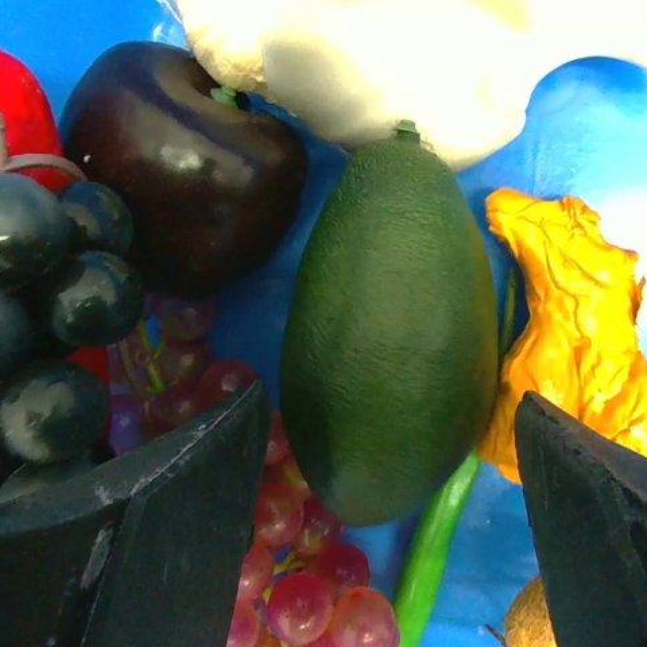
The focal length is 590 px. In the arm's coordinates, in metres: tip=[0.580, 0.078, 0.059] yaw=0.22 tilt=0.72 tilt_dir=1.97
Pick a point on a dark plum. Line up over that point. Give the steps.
Dark plum: at (179, 162)
Where the gripper would land: (389, 402)
Gap right in the image ≈ -0.043 m
Gap up in the image ≈ 0.058 m
Image right, in the arm's axes = (cos(yaw), sin(yaw)) = (cos(0.22), sin(0.22)) = (0.976, 0.218)
Image up, in the arm's axes = (-sin(yaw), cos(yaw)) = (-0.218, 0.976)
Move = gap right × image right + gap up × image up = -0.043 × (0.976, 0.218) + 0.058 × (-0.218, 0.976) = (-0.055, 0.047) m
Target = tip + move = (0.580, 0.078) + (-0.055, 0.047) = (0.525, 0.125) m
Length of the move = √((-0.055)² + 0.047²) = 0.072 m
Already lined up (within 0.02 m)? 0.072 ≥ 0.02, so no
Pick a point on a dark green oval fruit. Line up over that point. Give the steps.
Dark green oval fruit: at (390, 324)
Where the gripper would land: (389, 402)
Gap right in the image ≈ 0.003 m
Gap up in the image ≈ 0.024 m
Image right, in the arm's axes = (cos(yaw), sin(yaw)) = (cos(0.22), sin(0.22)) = (0.976, 0.218)
Image up, in the arm's axes = (-sin(yaw), cos(yaw)) = (-0.218, 0.976)
Move = gap right × image right + gap up × image up = 0.003 × (0.976, 0.218) + 0.024 × (-0.218, 0.976) = (-0.002, 0.024) m
Target = tip + move = (0.580, 0.078) + (-0.002, 0.024) = (0.578, 0.102) m
Length of the move = √((-0.002)² + 0.024²) = 0.024 m
Already lined up (within 0.02 m)? 0.024 ≥ 0.02, so no
